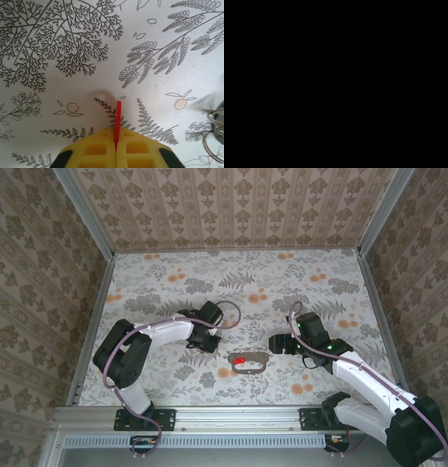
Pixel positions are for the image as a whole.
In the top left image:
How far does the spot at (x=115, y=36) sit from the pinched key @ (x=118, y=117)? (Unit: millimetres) around 48 mm
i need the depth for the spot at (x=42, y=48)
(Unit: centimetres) around 7.8 cm
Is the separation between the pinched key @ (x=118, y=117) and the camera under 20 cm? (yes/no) yes
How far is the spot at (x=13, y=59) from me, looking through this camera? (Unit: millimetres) around 79 mm
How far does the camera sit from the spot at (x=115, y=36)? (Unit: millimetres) around 79 mm
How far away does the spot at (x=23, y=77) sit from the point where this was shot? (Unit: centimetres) around 8.2 cm
